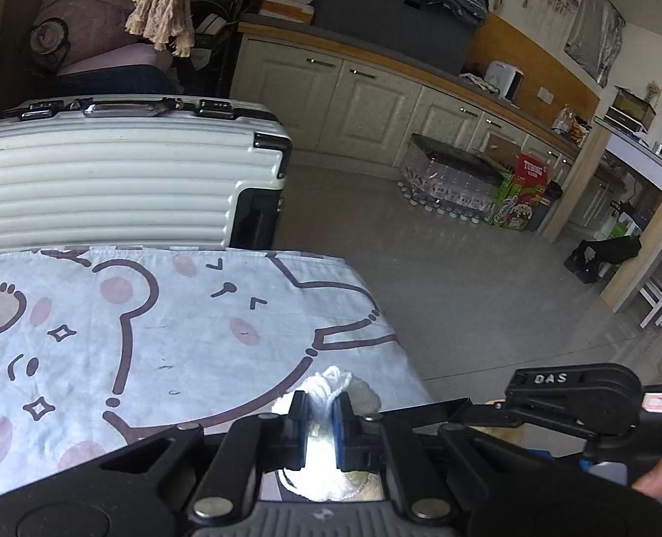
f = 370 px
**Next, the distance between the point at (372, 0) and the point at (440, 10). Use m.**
0.32 m

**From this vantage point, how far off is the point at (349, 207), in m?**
1.22 m

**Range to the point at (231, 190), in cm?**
49 cm

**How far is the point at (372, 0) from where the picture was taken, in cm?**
121 cm

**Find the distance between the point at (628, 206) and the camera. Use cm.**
183 cm

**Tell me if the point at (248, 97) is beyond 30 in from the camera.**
yes

